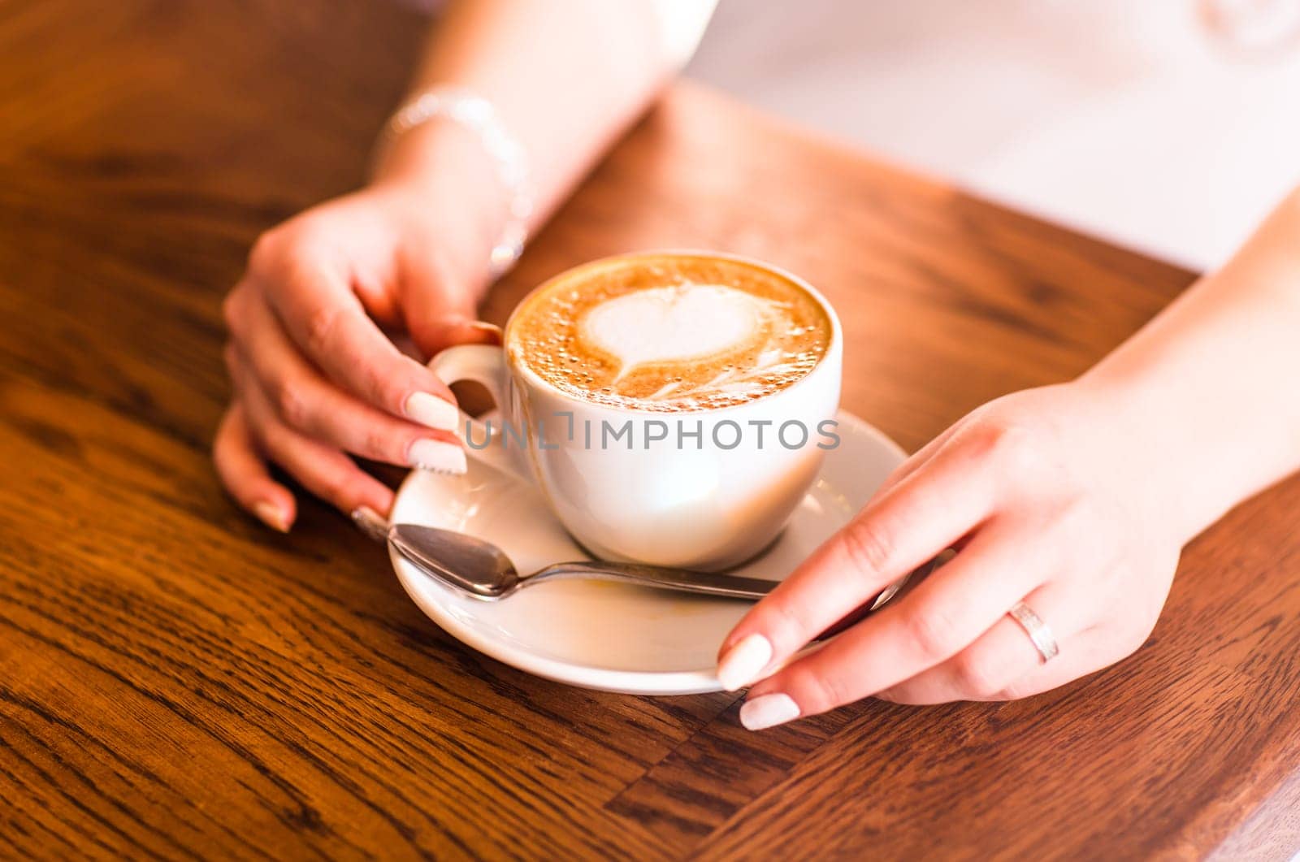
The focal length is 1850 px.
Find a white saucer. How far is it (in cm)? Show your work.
Pixel: (604, 610)
Edge pixels: (418, 602), (901, 461)
Span in the image = √((901 − 418)² + (602 − 461)²) = 503 px
Physical span ≈ 13.5 cm
Depth = focal length × physical span / span in the image = 1850 × 13.5 / 503 = 49.7 cm
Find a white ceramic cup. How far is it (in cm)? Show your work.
Pixel: (649, 469)
Edge pixels: (465, 431), (816, 469)
Span in the image = √((816 − 465)² + (469 − 431)²) = 353 px
Physical span ≈ 9.4 cm
Depth = focal length × physical span / span in the image = 1850 × 9.4 / 353 = 49.3 cm
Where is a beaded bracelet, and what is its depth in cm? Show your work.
Pixel: (494, 149)
Edge pixels: (431, 88), (526, 240)
Span in the image = √((526 − 431)² + (240 − 88)²) = 179 px
Physical span ≈ 6.6 cm
Depth = focal length × physical span / span in the image = 1850 × 6.6 / 179 = 68.2 cm
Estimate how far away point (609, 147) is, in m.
0.74
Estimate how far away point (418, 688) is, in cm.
48.5
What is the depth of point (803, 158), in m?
0.73
